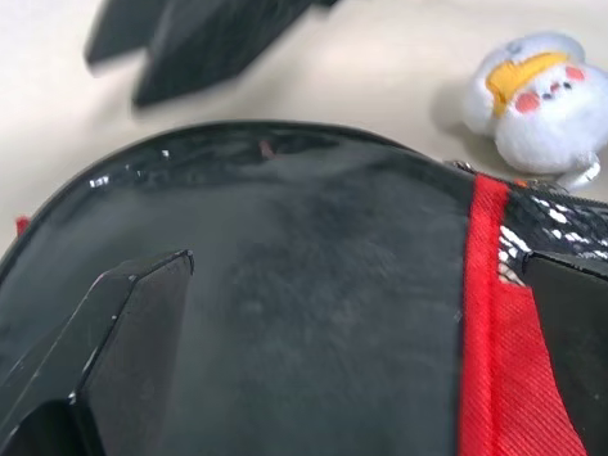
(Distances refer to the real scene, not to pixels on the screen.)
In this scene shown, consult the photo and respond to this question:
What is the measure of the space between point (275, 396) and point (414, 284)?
0.061m

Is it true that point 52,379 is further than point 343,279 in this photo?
No

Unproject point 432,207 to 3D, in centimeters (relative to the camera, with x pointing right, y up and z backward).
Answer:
(4.9, 0.8, -19.5)

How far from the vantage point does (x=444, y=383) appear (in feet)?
0.495

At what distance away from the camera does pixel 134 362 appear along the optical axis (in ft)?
0.237

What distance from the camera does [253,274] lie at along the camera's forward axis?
183 mm

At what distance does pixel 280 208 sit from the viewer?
20.3cm

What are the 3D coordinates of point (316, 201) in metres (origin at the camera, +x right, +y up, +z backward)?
(0.005, 0.011, -0.203)

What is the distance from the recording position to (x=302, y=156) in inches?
8.44

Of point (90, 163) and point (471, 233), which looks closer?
point (471, 233)

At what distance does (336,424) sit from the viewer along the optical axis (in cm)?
14.6

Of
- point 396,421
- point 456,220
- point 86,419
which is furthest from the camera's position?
point 456,220

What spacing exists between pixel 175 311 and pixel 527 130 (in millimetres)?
167

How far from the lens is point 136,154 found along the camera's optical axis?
22.2 centimetres

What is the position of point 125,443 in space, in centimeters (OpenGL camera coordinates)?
(-2.4, -2.9, -6.8)

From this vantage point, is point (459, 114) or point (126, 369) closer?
point (126, 369)

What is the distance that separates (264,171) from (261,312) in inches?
2.62

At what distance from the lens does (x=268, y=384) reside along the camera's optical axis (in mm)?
156

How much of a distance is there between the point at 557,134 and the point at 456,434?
127 mm

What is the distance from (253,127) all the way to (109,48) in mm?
64

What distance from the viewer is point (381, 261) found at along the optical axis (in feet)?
0.602

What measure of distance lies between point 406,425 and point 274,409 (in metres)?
0.039

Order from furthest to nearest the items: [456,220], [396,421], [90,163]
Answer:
[90,163]
[456,220]
[396,421]
